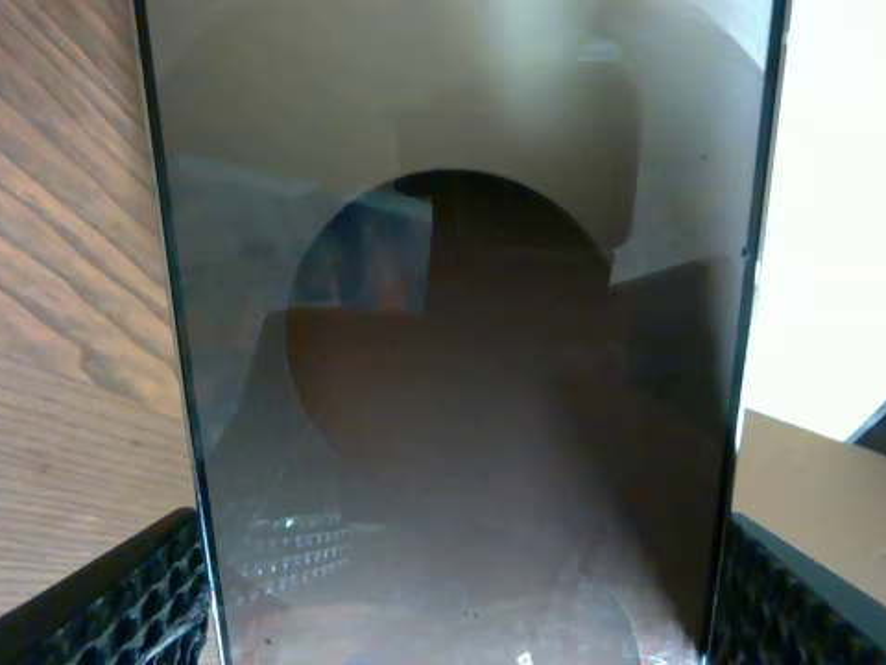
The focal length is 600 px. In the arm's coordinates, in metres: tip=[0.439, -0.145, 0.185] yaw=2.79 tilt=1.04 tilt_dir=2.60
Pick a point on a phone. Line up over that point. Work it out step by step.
Phone: pixel (462, 172)
Going straight down, the gripper lands at: (457, 545)
Gap right in the picture ≈ 0.015 m
Gap up in the picture ≈ 0.055 m
Picture right, in the arm's axes = (cos(yaw), sin(yaw)) = (cos(2.79), sin(2.79)) = (-0.939, 0.344)
Picture up, in the arm's axes = (-sin(yaw), cos(yaw)) = (-0.344, -0.939)
Move = gap right × picture right + gap up × picture up = 0.015 × (-0.939, 0.344) + 0.055 × (-0.344, -0.939) = (-0.033, -0.046) m
Goal = tip + move = (0.439, -0.145) + (-0.033, -0.046) = (0.406, -0.191) m
Distance to move = √((-0.033)² + (-0.046)²) = 0.057 m
Lined up to begin with (within 0.02 m)? 0.057 ≥ 0.02, so no
